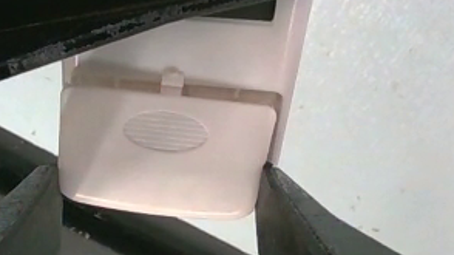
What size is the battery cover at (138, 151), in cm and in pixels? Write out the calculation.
Physical span ≈ 4.7 cm
Opposite edges: (60, 144), (263, 163)
Apparent span = √((263 − 60)² + (163 − 144)²) = 204 px
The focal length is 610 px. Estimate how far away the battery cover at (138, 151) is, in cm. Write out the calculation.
Distance = focal length × physical span / apparent span = 610 × 4.7 / 204 = 14.1 cm
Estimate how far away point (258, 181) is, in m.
0.14
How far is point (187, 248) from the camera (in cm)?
38.5
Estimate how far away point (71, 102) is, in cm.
13.5
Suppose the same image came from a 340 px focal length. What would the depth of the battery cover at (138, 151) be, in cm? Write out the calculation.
Distance = focal length × physical span / apparent span = 340 × 4.7 / 204 = 7.8 cm
